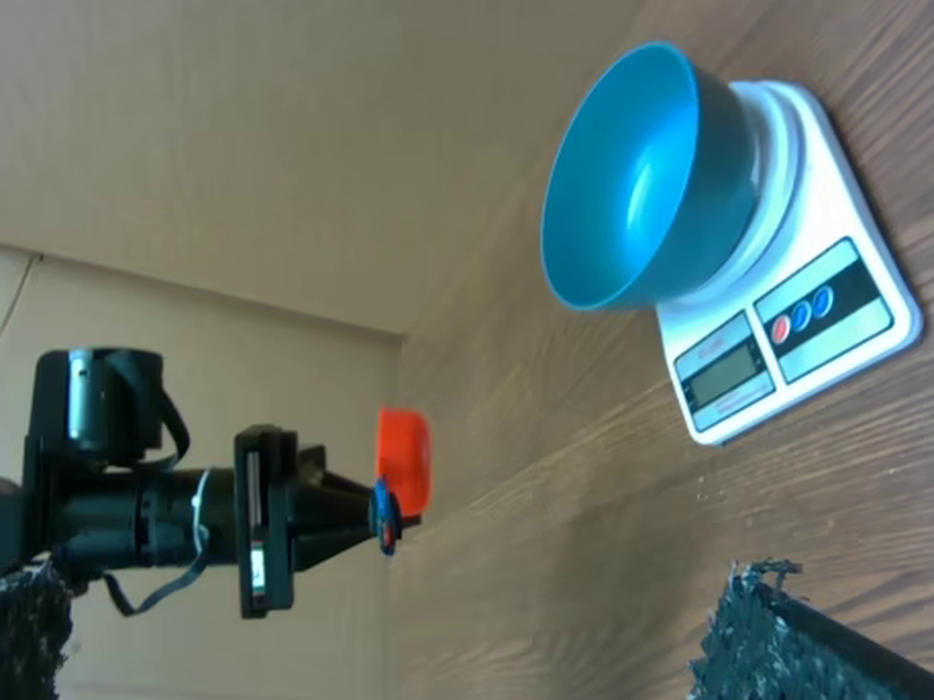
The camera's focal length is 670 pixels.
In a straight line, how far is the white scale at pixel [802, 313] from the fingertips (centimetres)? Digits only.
35.6

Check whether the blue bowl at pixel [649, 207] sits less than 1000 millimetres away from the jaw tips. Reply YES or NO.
YES

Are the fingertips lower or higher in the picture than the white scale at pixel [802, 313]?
lower

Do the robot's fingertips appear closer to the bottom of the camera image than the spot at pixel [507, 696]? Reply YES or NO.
NO

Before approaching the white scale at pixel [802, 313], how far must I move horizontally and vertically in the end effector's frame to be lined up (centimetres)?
right 22.3, down 5.5

